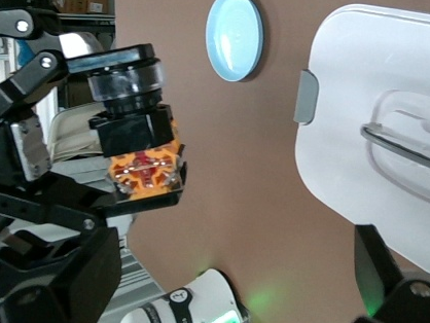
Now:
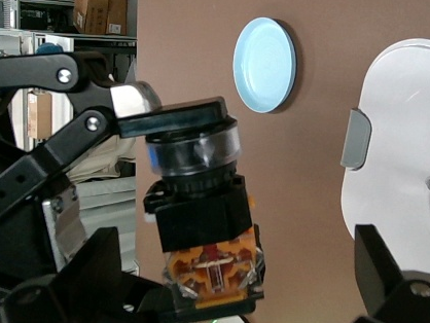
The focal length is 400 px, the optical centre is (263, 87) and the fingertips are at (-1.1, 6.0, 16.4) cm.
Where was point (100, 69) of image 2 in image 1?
[52, 22]
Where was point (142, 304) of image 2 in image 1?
[94, 204]
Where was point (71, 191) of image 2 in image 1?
[35, 120]
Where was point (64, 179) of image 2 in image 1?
[28, 110]
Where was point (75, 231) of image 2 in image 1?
[39, 150]
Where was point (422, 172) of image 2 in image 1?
[360, 122]
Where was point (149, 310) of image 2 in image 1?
[98, 205]
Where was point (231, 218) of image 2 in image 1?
[154, 131]
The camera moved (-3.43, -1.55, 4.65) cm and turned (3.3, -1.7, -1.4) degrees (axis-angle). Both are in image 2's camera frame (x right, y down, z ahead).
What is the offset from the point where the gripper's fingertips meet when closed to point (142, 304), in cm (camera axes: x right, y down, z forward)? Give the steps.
In image 1: (94, 204)
Lens distortion: small
With the camera's turn undone = (94, 204) rotated by (-3.3, 1.7, 1.4) degrees = (102, 224)
Shift in y = 224 - 304 = -80 px
Pixels from centre = 224 - 87 = 137 px
Depth = (focal length × move down - pixels from centre × move ahead) / shift = (400 × (-1.55) - 137 × 4.65) / (-80) = (-620 - 637.05) / (-80) = -1257.05 / (-80) = 15.7 cm
Right of the camera = (x - centre x) × depth / focal length = (142 - 263) × 15.7 / 400 = -4.7 cm
Down from the camera = (y - centre y) × depth / focal length = (304 - 87) × 15.7 / 400 = 8.5 cm
Offset = (right, down, depth) - fingertips = (-4.7, 8.5, 15.7) - (-1.1, 6.0, 16.4) = (-3.6, 2.5, -0.7) cm
Between the fingers? no
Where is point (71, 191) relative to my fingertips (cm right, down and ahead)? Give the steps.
In image 1: (35, 120)
Lens distortion: small
With the camera's turn undone = (35, 120) rotated by (-3.3, 1.7, 1.4) degrees = (48, 137)
Shift in y = 137 - 191 = -54 px
Pixels from centre = 137 - 87 = 50 px
Depth = (focal length × move down - pixels from centre × move ahead) / shift = (400 × (-1.55) - 50 × 4.65) / (-54) = (-620 - 232.5) / (-54) = -852.5 / (-54) = 15.8 cm
Right of the camera = (x - centre x) × depth / focal length = (71 - 263) × 15.8 / 400 = -7.6 cm
Down from the camera = (y - centre y) × depth / focal length = (191 - 87) × 15.8 / 400 = 4.1 cm
Offset = (right, down, depth) - fingertips = (-7.6, 4.1, 15.8) - (-1.1, 6.0, 16.4) = (-6.5, -1.9, -0.6) cm
Between the fingers? no
